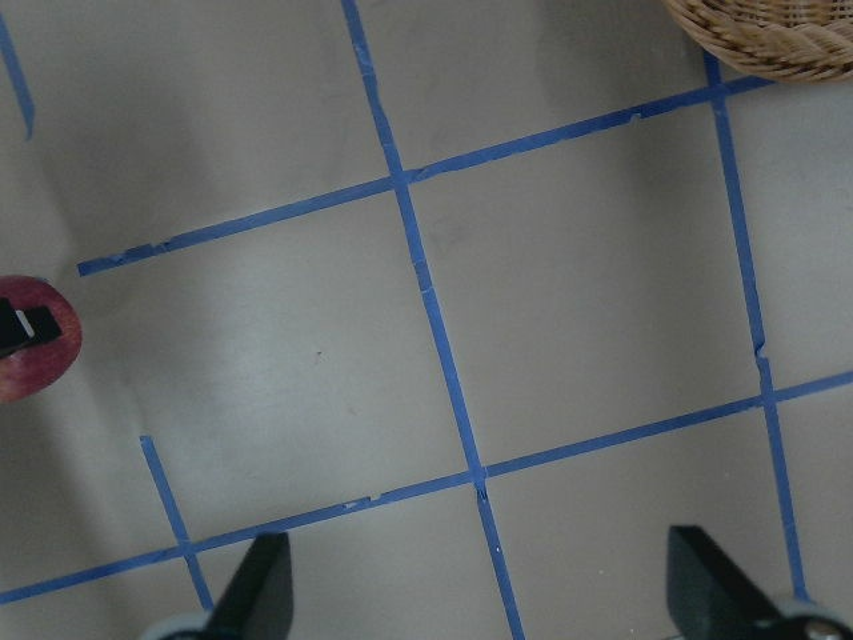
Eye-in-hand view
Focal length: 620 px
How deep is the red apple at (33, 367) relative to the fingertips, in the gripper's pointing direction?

24.0 centimetres

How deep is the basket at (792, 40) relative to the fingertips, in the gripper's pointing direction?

26.7 centimetres

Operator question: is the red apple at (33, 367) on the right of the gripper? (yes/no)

No

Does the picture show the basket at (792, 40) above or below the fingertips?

Above

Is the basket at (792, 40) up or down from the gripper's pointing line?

Up

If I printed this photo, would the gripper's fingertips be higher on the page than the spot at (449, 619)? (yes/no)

Yes

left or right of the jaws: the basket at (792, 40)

Right

